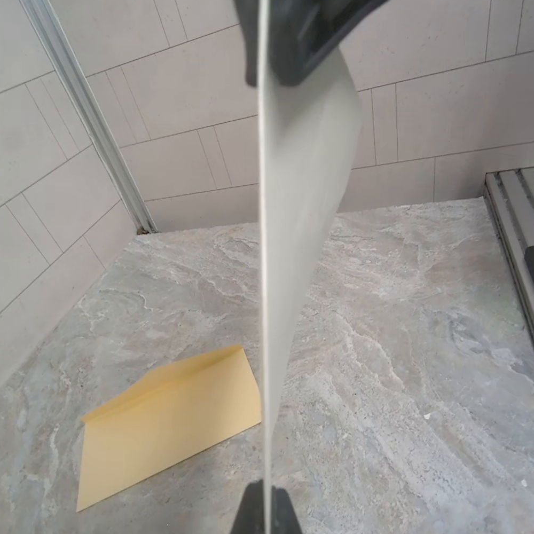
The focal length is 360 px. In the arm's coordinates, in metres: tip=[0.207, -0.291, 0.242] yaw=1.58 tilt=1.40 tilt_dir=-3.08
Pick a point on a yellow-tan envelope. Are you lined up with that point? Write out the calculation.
Yellow-tan envelope: at (169, 425)
Spot straight below the gripper: below the image
Offset right in the image ≈ -0.176 m
Offset up in the image ≈ 0.210 m
Image right, in the arm's axes = (cos(yaw), sin(yaw)) = (cos(1.58), sin(1.58)) = (-0.009, 1.000)
Image up, in the arm's axes = (-sin(yaw), cos(yaw)) = (-1.000, -0.009)
Move = offset right · image right + offset up · image up = -0.176 · (-0.009, 1.000) + 0.210 · (-1.000, -0.009) = (-0.208, -0.178) m
New position = tip + move = (0.207, -0.291) + (-0.208, -0.178) = (-0.001, -0.469) m
Length of the move = √((-0.208)² + (-0.178)²) = 0.274 m
Lined up (within 0.02 m)? 0.274 ≥ 0.02, so no
